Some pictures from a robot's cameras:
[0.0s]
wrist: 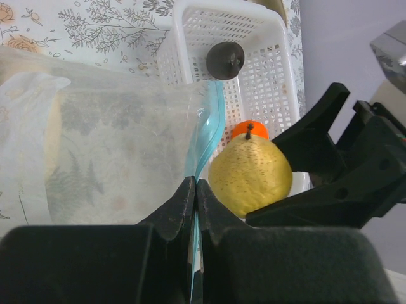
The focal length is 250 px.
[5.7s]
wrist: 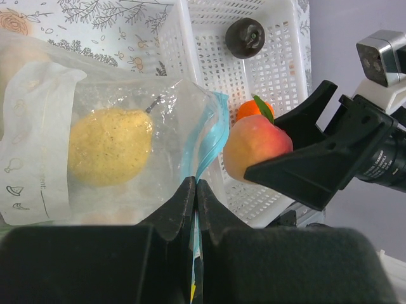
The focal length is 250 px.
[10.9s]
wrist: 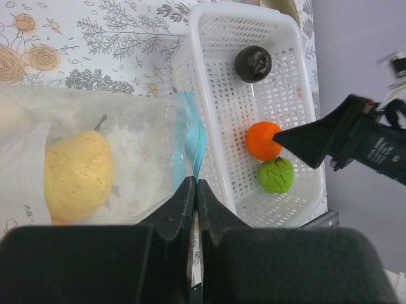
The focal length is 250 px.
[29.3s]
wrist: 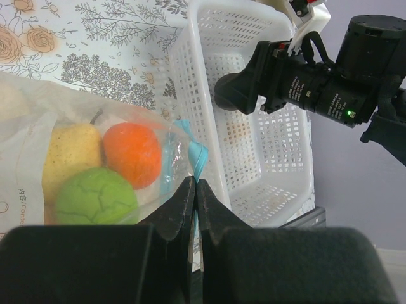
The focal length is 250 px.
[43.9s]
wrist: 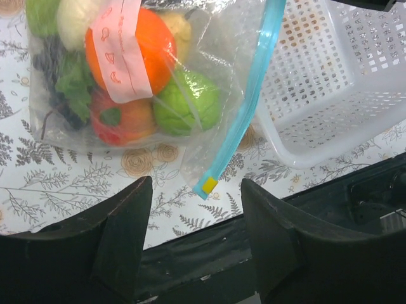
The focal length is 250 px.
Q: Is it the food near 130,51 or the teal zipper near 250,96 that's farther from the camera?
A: The teal zipper.
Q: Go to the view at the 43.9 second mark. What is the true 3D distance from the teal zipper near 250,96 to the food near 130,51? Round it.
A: Roughly 0.10 m.
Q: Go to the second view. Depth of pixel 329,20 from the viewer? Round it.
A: Roughly 0.68 m.
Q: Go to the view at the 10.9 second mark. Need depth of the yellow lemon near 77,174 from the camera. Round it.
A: Roughly 0.23 m.
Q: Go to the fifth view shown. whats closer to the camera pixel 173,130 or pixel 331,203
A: Pixel 173,130.
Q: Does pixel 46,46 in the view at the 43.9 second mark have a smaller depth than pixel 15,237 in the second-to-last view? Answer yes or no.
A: No.
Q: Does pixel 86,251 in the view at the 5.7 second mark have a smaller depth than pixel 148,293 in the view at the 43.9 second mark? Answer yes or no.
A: Yes.
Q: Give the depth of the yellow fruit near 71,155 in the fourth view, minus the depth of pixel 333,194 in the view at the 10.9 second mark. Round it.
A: -0.53 m.
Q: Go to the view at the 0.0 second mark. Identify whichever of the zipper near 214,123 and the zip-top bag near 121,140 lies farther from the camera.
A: The zip-top bag.
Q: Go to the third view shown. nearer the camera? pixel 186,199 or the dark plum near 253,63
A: Pixel 186,199.
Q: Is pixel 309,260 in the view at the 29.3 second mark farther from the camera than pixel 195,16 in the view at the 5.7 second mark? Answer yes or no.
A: No.
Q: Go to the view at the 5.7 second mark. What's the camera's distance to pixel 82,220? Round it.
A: Roughly 0.30 m.
